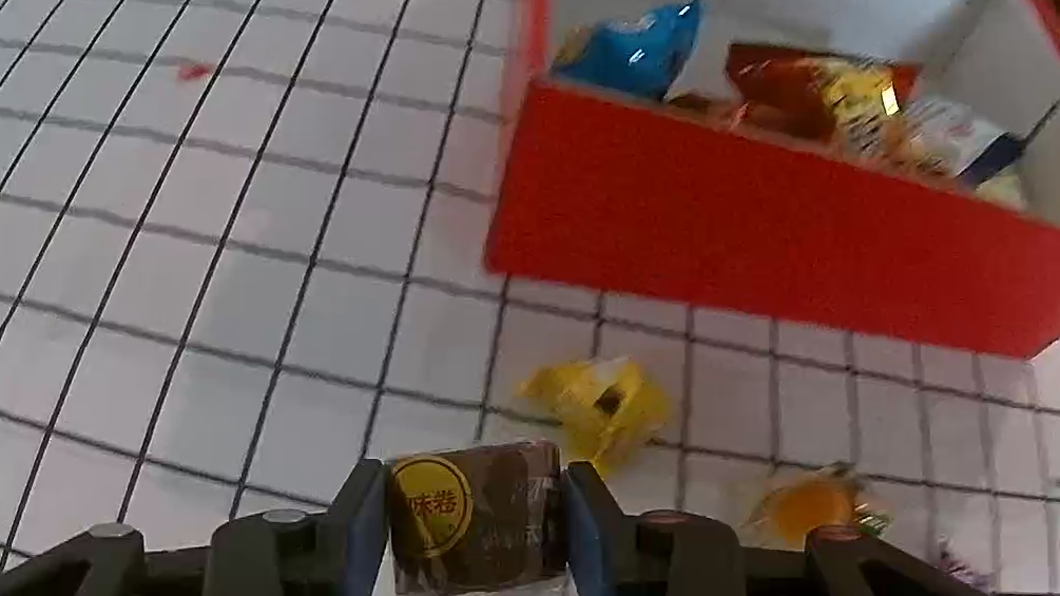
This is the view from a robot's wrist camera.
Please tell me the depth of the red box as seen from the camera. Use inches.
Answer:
Around 10.2 in.
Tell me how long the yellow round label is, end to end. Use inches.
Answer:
About 0.7 in.
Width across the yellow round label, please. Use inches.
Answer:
0.5 in, roughly.
